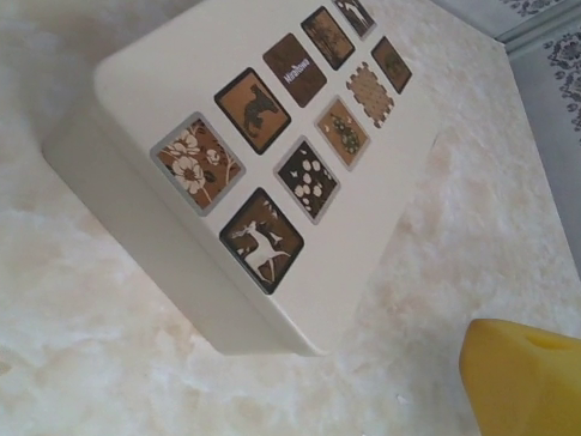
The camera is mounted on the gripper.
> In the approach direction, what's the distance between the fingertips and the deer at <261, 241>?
12cm
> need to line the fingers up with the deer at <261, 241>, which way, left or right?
right
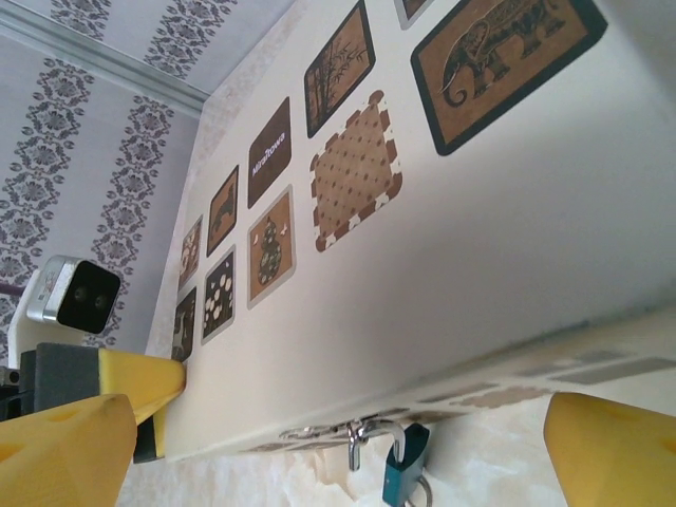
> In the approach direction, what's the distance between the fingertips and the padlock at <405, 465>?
4cm
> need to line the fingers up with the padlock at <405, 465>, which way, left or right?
right
